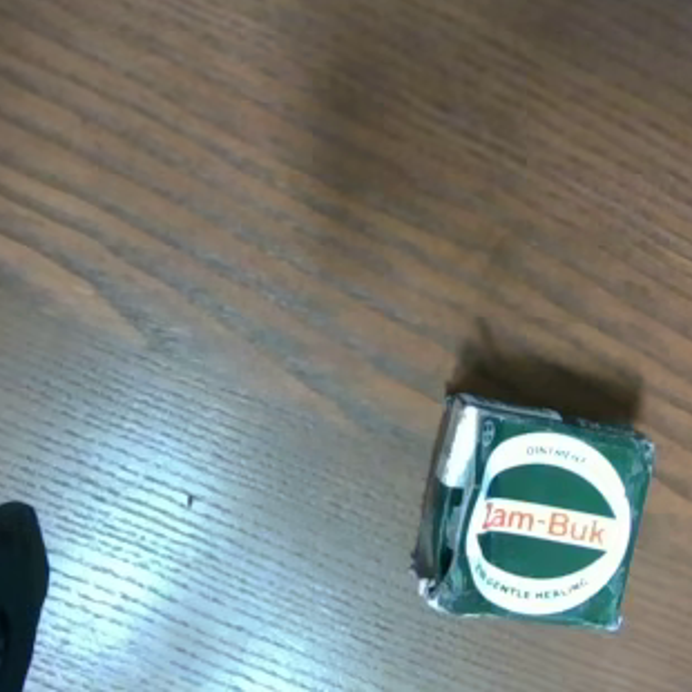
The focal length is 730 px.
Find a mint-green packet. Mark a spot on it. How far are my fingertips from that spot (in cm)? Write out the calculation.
Where the fingertips would meet: pixel (382, 547), depth ~ 9.5 cm
Mint-green packet: pixel (541, 478), depth ~ 21.8 cm
Forward = object depth - fingertip depth = 21.8 - 9.5 = 12.3 cm
Right of the fingertips ~ 4.6 cm
Down from the fingertips ~ 2.3 cm
Distance = sqrt(forward**2 + right**2 + down**2) = sqrt(12.3**2 + 4.6**2 + 2.3**2) = 13.3 cm
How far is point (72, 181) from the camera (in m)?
0.229
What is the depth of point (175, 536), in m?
0.236
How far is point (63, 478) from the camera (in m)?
0.233
